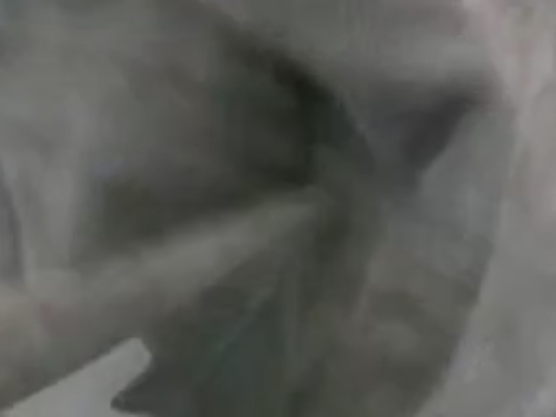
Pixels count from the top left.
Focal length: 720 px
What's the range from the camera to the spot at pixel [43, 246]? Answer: approx. 6.7 in
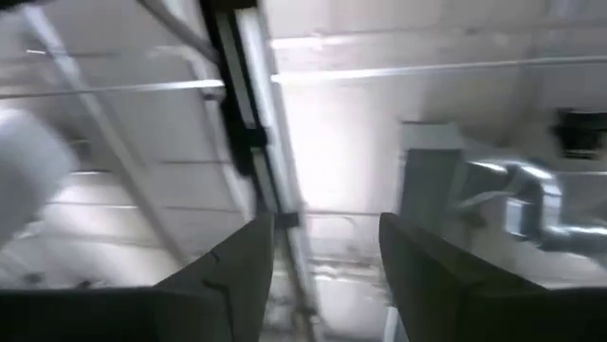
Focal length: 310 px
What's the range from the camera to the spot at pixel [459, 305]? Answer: approx. 2.4 in
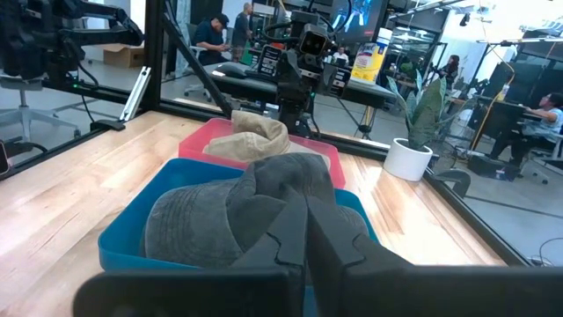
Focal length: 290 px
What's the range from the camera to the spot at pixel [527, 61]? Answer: approx. 146.9 in
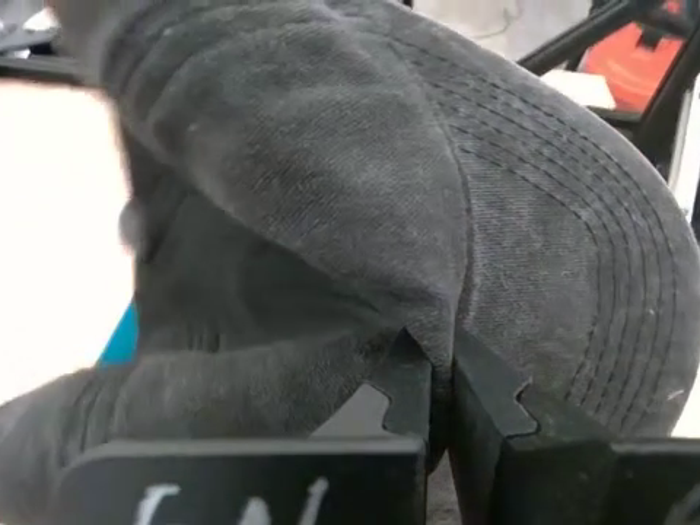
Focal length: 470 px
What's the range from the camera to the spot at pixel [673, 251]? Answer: approx. 4.4 in
